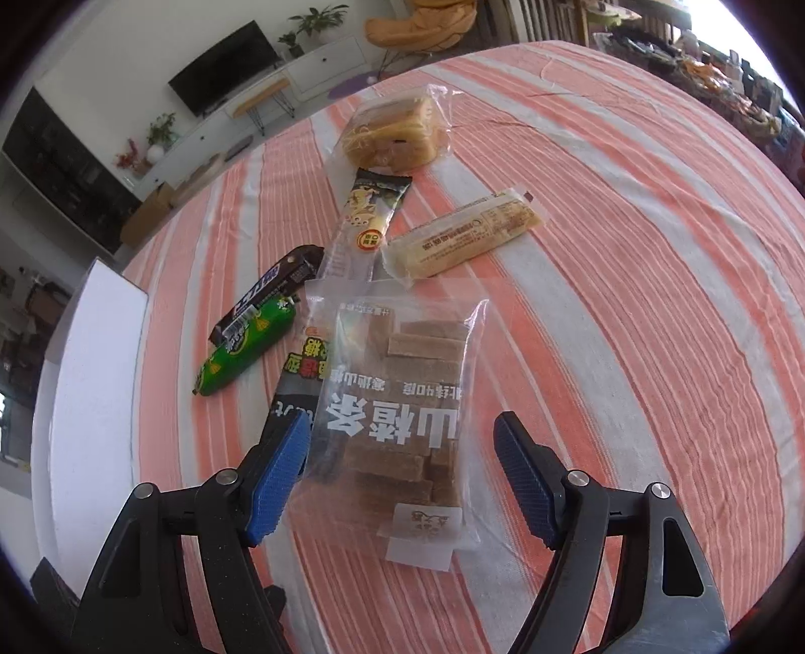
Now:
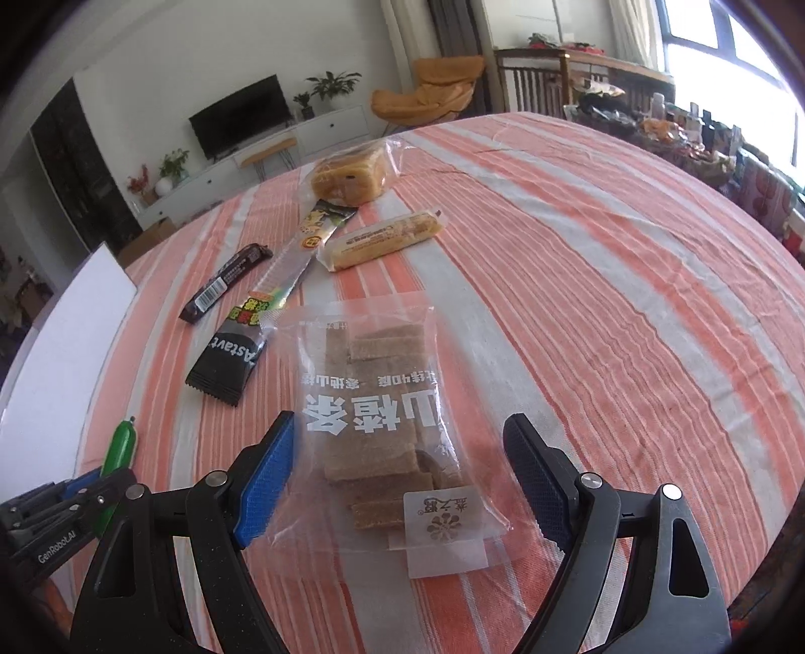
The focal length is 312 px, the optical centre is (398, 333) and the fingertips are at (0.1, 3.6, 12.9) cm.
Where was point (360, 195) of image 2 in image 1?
[413, 161]
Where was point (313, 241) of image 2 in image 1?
[371, 238]
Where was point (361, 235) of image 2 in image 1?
[440, 234]
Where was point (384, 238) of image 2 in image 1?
[472, 238]
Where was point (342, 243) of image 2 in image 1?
[417, 246]
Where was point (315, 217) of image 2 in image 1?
[362, 198]
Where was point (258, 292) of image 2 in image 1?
[317, 326]
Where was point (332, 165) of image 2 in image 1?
[370, 126]
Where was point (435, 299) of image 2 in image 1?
[550, 329]
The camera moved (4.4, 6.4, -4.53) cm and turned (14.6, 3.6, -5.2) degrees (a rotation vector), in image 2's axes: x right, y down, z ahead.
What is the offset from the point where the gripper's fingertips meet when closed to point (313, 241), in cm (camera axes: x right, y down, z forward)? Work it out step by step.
In image 1: (371, 238)
Lens distortion: small
With the camera's turn undone = (371, 238) rotated by (-14.6, -3.6, 5.2) degrees = (358, 317)
Shift in y = 317 - 241 = 76 px
Pixels from centre = 317 - 333 = -16 px
Depth = (focal length * move down - pixels from centre * move ahead) / shift = (312 * 6.4 - (-16) * (-4.53)) / 76 = (1996.8 - 72.48) / 76 = 1924.32 / 76 = 25.3 cm
Right of the camera ~ -7.4 cm
Down from the camera ~ -8.0 cm
Offset = (right, down, depth) - fingertips = (-7.4, -8.0, 25.3) - (0.1, 3.6, 12.9) = (-7.5, -11.6, 12.4) cm
Is that point where the fingertips would close? no
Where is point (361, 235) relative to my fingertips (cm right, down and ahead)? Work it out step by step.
In image 1: (440, 234)
Lens distortion: small
With the camera's turn undone = (440, 234) rotated by (-14.6, -3.6, 5.2) degrees = (424, 320)
Shift in y = 320 - 235 = 85 px
Pixels from centre = 320 - 333 = -13 px
Depth = (focal length * move down - pixels from centre * move ahead) / shift = (312 * 6.4 - (-13) * (-4.53)) / 85 = (1996.8 - 58.89) / 85 = 1937.91 / 85 = 22.8 cm
Right of the camera ~ -2.8 cm
Down from the camera ~ -7.5 cm
Offset = (right, down, depth) - fingertips = (-2.8, -7.5, 22.8) - (0.1, 3.6, 12.9) = (-2.9, -11.1, 9.9) cm
Is that point where the fingertips would close? no
